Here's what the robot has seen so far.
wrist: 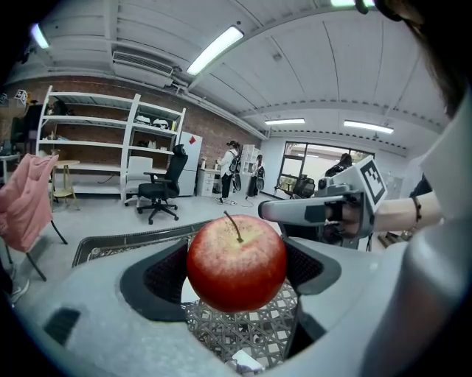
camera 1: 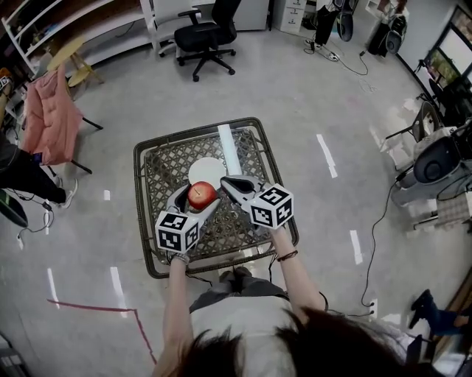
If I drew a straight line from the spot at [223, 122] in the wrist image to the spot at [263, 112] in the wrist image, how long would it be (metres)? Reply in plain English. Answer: 1.38 metres or so.
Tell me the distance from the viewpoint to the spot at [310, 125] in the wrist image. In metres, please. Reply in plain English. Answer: I'd say 3.18 metres.
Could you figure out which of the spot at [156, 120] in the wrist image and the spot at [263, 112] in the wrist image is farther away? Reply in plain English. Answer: The spot at [263, 112] in the wrist image is the more distant one.
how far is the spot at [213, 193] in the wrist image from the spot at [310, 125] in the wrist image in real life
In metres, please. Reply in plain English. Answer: roughly 4.10 metres
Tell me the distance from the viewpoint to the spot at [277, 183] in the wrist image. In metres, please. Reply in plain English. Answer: 4.96 metres, roughly.
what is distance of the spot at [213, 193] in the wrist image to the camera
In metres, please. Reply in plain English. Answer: 3.56 metres from the camera.
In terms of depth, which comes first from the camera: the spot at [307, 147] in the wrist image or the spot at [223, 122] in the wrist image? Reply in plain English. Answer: The spot at [223, 122] in the wrist image, it seems.
